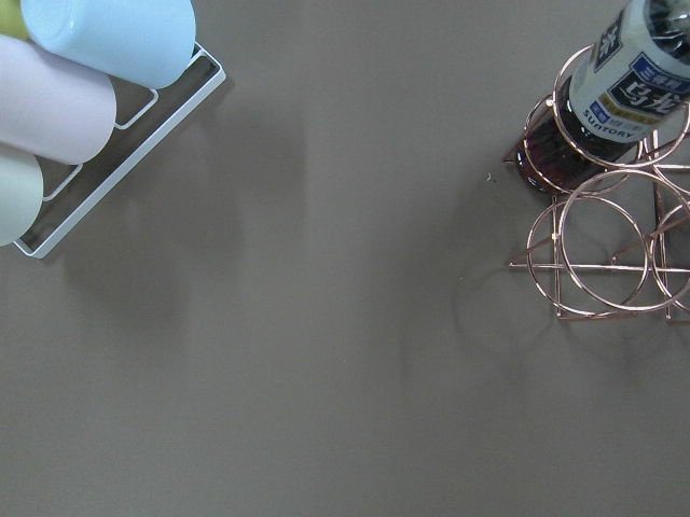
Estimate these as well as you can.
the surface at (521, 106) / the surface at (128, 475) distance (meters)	0.448
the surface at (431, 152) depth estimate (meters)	0.432
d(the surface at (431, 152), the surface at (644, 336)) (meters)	0.230
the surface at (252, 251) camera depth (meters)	0.422
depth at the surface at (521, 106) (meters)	0.437
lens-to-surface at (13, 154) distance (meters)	0.326
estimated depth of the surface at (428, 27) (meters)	0.451
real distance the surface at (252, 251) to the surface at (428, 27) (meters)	0.255
